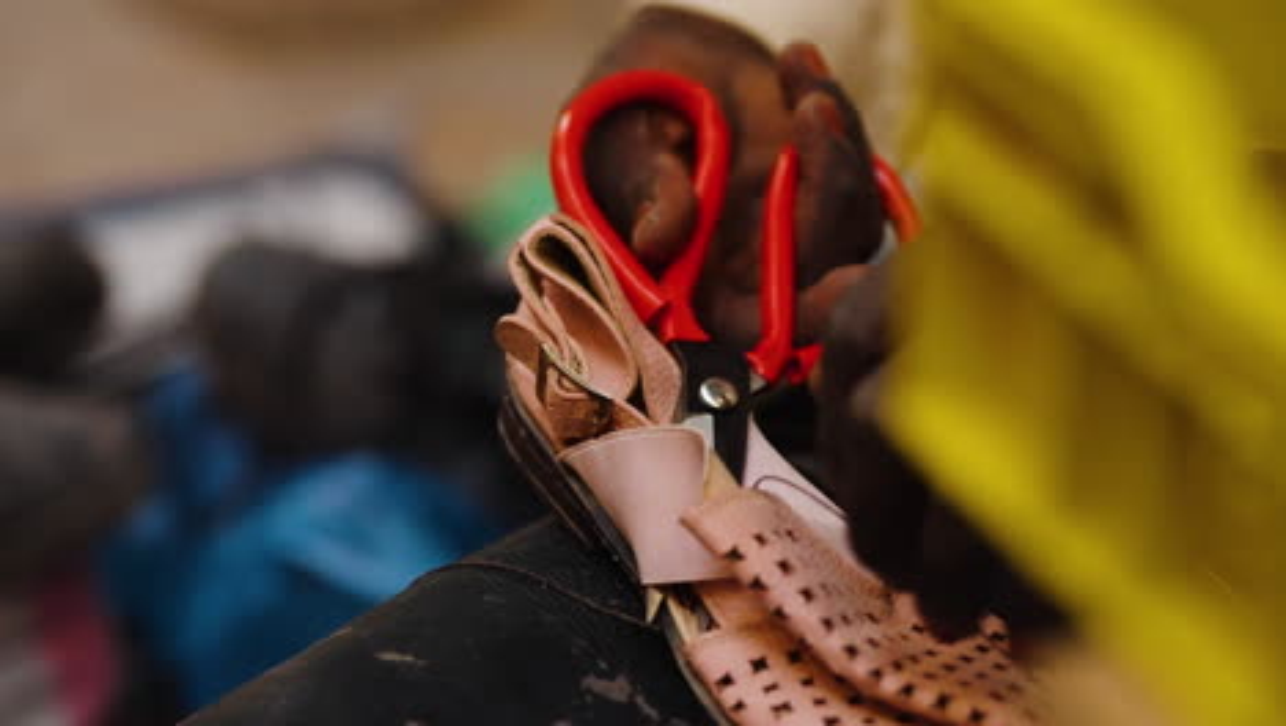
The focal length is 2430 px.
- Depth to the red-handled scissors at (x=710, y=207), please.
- 60.8 centimeters
